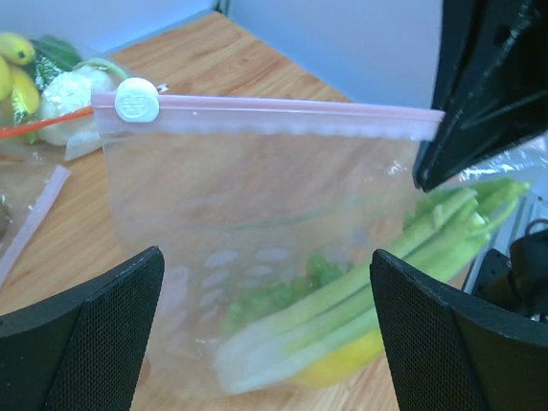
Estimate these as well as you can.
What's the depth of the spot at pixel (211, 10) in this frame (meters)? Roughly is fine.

0.86m

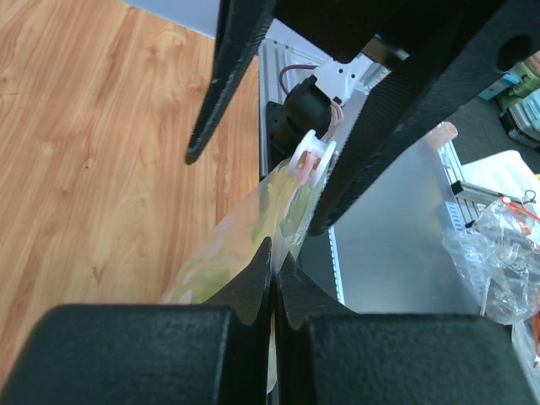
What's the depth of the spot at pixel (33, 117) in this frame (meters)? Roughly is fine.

0.42m

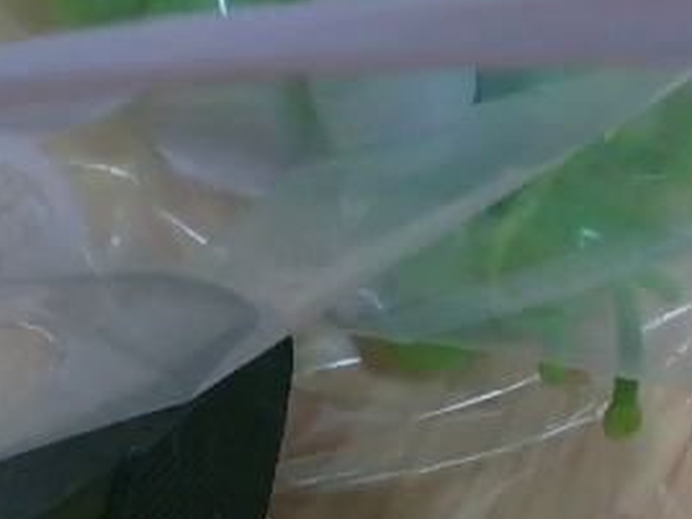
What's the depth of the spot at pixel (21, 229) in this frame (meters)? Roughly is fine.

0.15m

